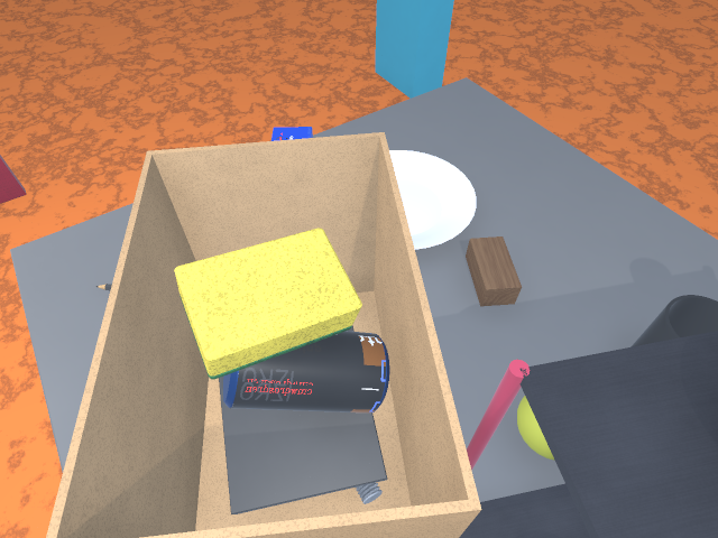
What's the depth of the block at (493, 271) in this frame?

55.3 cm

what is distance of the sponge at (266, 300) to the camera

31.5 cm

How far is the surface at (321, 356) from me, looking through this camera?

35.4 cm

From where this photo was taken, how far away is the surface at (649, 157)?

198.1 cm

